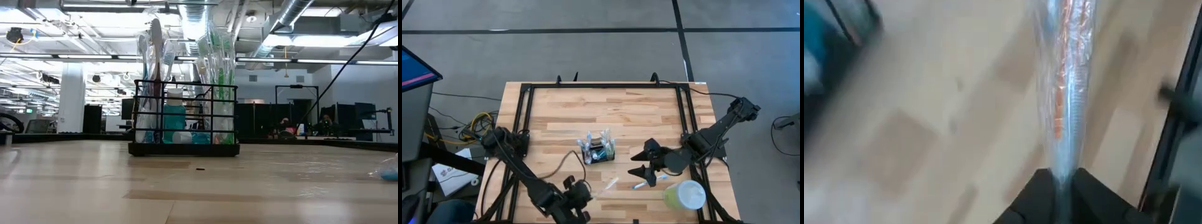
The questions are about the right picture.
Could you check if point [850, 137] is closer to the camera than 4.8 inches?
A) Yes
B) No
B) No
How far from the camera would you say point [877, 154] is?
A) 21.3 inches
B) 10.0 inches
B) 10.0 inches
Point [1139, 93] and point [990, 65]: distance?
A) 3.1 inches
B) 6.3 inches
B) 6.3 inches
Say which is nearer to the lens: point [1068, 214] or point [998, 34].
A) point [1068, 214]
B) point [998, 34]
A) point [1068, 214]
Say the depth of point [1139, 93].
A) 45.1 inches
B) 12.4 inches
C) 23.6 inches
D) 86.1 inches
B) 12.4 inches
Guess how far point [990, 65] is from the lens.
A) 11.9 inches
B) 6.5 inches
A) 11.9 inches
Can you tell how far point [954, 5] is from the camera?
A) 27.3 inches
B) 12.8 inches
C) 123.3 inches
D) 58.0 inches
B) 12.8 inches
